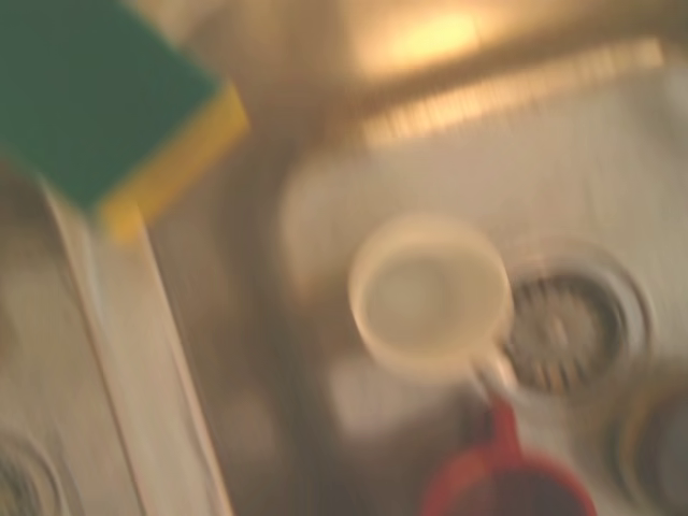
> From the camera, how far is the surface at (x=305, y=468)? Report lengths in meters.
The depth is 0.425 m.
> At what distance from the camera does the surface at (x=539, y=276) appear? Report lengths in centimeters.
43.3 cm or so.
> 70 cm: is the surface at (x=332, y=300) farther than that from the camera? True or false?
False.
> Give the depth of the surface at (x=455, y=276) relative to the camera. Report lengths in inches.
The surface at (x=455, y=276) sits about 15.6 in away.
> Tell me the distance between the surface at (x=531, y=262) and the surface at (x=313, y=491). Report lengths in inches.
They're about 8.2 in apart.
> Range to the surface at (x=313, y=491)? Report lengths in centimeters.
Maybe 42.5 cm.
